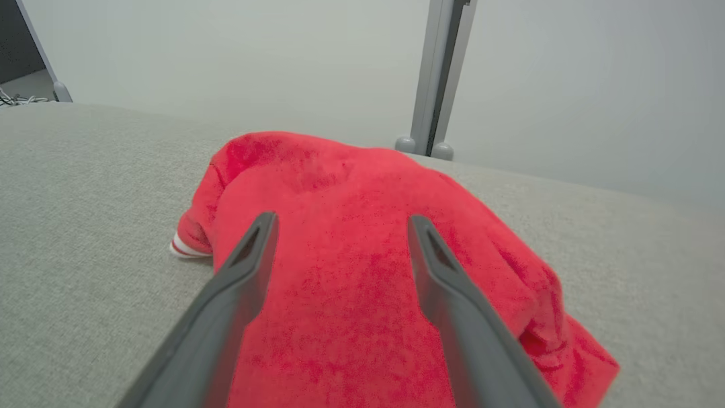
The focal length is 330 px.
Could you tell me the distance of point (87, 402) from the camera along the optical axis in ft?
0.45

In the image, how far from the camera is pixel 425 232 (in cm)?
9.9

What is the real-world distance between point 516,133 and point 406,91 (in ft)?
0.67

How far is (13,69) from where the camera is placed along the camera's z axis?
1225 mm

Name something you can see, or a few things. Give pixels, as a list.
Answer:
- garment [347, 249]

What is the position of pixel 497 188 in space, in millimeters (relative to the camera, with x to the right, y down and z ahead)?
(127, -15, 315)

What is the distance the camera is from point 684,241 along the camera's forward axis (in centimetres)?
26.8

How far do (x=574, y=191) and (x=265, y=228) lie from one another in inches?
12.89

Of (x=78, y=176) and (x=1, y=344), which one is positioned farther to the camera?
(x=78, y=176)

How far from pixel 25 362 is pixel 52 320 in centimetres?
2.4

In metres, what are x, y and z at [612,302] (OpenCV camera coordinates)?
(0.155, 0.061, 0.206)

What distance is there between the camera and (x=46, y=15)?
72.0cm

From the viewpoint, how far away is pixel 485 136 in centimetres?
60.2

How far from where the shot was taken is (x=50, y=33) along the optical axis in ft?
2.46

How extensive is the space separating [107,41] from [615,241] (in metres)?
0.99

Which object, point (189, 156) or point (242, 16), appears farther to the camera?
point (242, 16)

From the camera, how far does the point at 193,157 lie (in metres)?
0.32

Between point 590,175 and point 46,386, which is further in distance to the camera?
point 590,175
